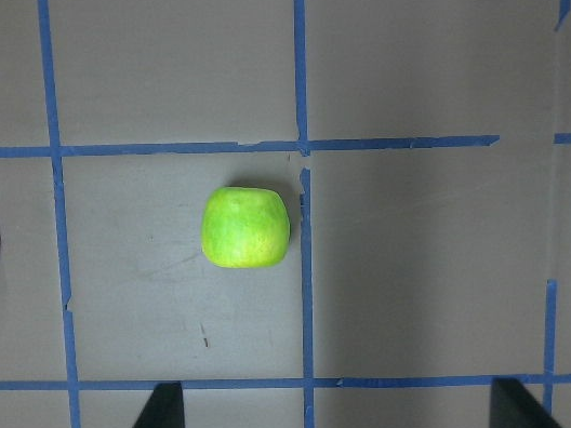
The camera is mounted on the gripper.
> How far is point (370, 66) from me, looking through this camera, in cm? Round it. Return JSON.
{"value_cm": 46}
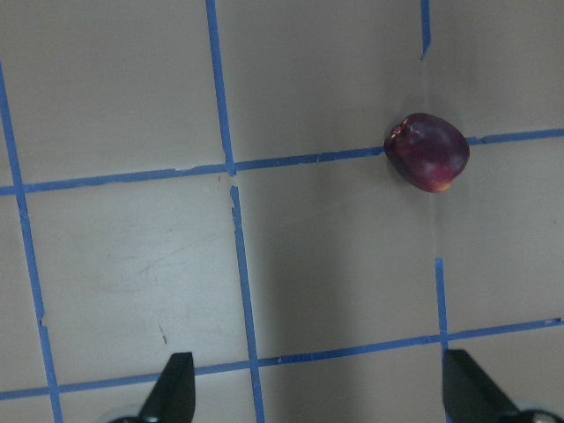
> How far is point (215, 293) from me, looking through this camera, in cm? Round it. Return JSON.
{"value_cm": 49}
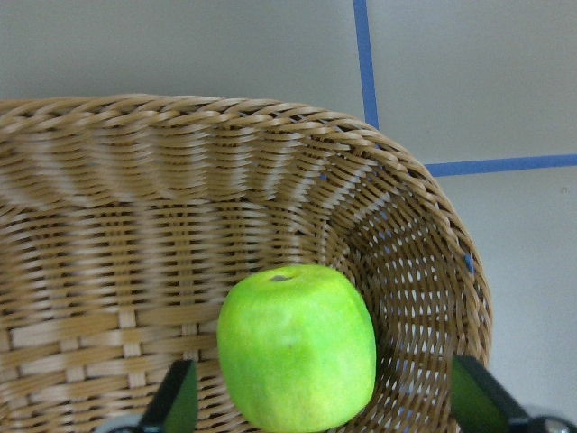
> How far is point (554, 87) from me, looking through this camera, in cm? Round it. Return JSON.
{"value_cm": 34}
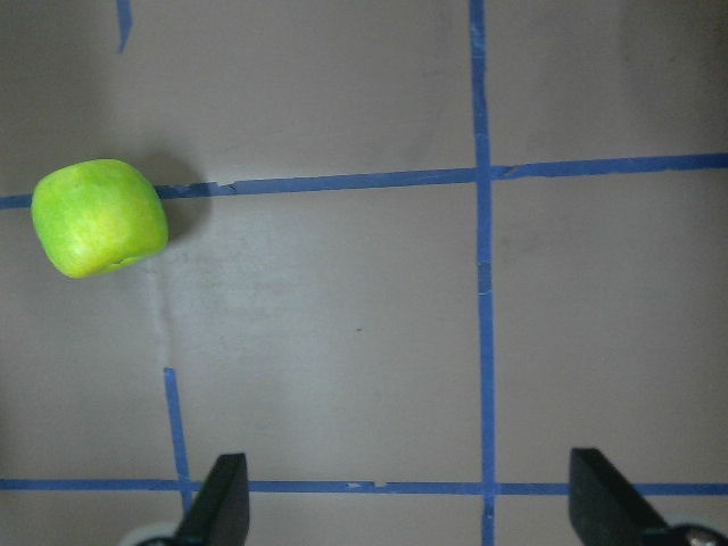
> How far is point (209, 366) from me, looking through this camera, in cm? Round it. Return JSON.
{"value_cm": 41}
